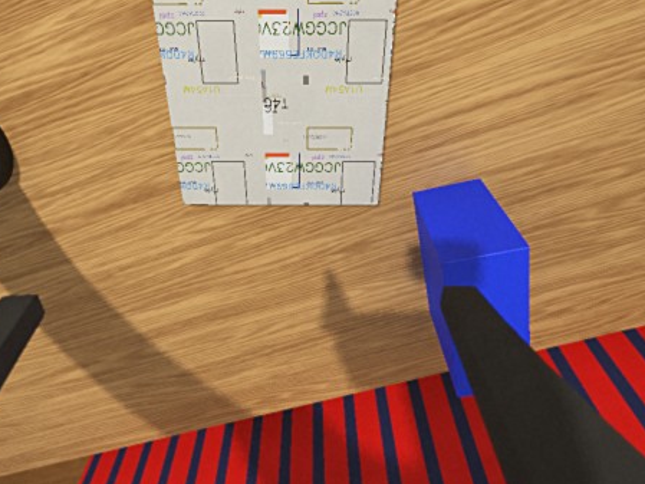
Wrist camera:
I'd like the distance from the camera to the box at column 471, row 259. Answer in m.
Approximately 0.299 m.
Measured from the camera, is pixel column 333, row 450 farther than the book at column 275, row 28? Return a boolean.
True
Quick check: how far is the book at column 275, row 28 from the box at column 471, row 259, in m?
Approximately 0.197 m.
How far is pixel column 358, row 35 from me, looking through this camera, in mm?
Approximately 302 mm.
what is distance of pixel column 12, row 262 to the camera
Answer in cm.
Approximately 41.1 cm.
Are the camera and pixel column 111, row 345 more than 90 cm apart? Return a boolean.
False
